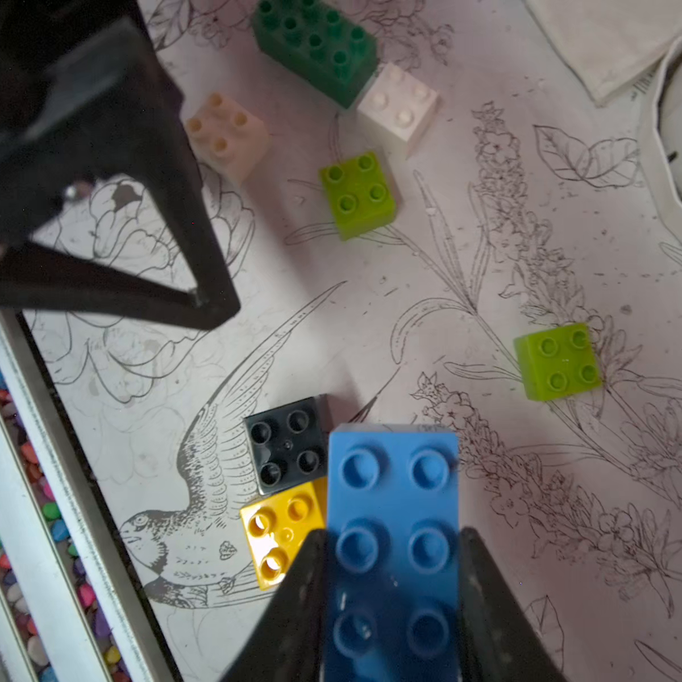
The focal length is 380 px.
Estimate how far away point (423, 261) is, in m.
0.21
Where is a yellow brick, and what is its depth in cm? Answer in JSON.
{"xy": [281, 519], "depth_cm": 15.8}
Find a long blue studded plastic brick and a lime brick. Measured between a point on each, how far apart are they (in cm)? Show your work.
Long blue studded plastic brick: at (391, 628), depth: about 8.3 cm
Lime brick: at (557, 363), depth: about 18.9 cm
Offset in the image plane: about 9.4 cm
Depth offset = 18.9 - 8.3 = 10.6 cm
Straight-line distance = sqrt(offset in the image plane^2 + depth offset^2) = sqrt(9.4^2 + 10.6^2) = 14.2 cm
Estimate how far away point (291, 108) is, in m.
0.22
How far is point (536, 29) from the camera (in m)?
0.23
